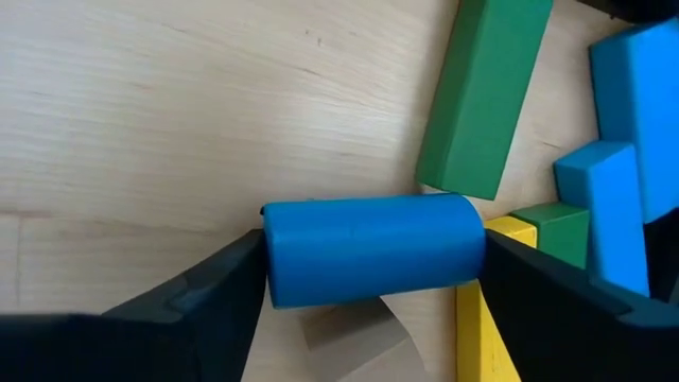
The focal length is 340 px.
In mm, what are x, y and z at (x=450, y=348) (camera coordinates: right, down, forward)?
(46, 65, 139)

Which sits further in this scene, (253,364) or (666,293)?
(666,293)

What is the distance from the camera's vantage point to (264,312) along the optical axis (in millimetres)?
114

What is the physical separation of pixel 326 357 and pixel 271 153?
67 millimetres

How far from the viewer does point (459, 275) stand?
0.097m

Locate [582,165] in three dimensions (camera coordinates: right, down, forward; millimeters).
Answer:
(91, -9, 127)

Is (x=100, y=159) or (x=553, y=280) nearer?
(x=553, y=280)

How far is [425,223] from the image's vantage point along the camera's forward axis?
0.096 meters

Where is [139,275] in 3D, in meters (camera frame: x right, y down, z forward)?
(-0.058, 0.026, 0.100)

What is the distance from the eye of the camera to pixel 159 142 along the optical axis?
9.4cm

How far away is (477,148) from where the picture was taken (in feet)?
0.348

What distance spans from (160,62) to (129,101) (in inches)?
0.52

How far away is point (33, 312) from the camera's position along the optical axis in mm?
95

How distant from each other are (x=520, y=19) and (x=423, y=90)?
0.034 metres

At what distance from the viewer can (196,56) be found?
91 millimetres

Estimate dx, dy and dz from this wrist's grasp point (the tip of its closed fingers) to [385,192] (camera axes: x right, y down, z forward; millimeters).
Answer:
(6, -17, 7)

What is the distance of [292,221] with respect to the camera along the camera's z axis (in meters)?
0.092

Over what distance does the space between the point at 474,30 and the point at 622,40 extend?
6.2 cm

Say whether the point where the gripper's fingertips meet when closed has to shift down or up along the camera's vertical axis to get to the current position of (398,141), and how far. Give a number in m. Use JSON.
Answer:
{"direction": "up", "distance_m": 0.034}

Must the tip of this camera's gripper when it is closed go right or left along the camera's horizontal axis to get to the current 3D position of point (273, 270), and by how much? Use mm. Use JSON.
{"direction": "left", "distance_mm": 27}

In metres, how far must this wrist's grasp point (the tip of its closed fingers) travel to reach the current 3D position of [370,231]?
0.018

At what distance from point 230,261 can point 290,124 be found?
0.044 m

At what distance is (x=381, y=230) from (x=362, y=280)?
14 mm

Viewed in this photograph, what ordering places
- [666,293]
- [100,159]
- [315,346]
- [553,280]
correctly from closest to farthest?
[553,280] → [100,159] → [315,346] → [666,293]

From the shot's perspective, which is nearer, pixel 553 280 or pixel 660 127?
pixel 553 280

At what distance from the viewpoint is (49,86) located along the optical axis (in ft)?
0.277

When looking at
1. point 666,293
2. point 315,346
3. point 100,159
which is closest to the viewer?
point 100,159
